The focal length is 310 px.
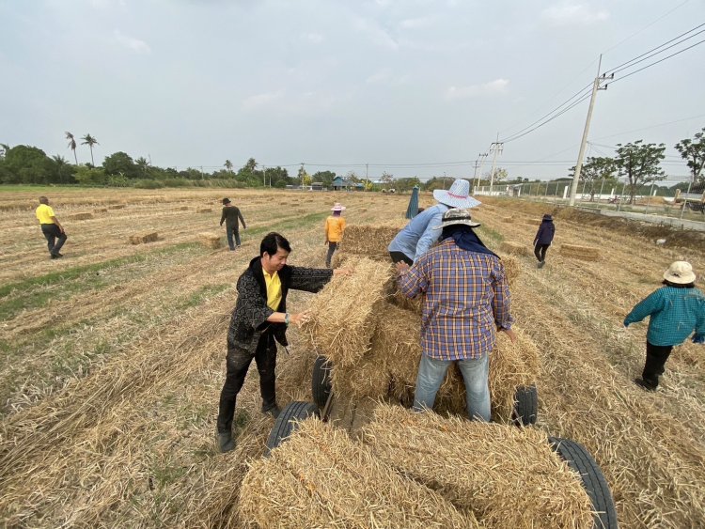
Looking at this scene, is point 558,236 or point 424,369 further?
point 558,236

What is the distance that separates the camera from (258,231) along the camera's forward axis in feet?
50.1

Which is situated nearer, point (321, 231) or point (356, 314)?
point (356, 314)

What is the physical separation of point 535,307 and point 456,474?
6044 mm

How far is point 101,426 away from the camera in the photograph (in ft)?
11.1

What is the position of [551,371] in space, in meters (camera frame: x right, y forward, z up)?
(2.86, 4.48, -1.54)

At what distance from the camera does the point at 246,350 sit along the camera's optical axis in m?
2.90

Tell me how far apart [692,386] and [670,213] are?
19.7 metres

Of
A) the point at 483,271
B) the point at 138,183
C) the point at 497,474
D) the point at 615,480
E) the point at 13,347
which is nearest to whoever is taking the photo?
the point at 497,474

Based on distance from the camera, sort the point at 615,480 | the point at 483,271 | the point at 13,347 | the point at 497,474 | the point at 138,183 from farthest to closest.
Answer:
the point at 138,183 > the point at 13,347 > the point at 615,480 > the point at 483,271 > the point at 497,474

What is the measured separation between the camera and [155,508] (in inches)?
101

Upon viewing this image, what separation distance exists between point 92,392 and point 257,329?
2.78 meters

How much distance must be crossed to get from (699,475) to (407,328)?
10.1ft

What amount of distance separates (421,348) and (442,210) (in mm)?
1671

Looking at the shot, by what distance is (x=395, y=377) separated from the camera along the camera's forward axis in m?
3.10

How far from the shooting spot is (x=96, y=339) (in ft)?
16.4

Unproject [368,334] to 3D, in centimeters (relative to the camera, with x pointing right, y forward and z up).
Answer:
(14, 280, -63)

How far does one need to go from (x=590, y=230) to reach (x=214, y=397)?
871 inches

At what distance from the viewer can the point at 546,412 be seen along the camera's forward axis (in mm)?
3686

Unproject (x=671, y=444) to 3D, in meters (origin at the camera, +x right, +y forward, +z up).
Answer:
(3.34, 3.26, -1.89)

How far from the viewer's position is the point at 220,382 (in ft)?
13.5

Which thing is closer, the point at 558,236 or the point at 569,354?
the point at 569,354

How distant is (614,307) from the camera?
6.97 metres
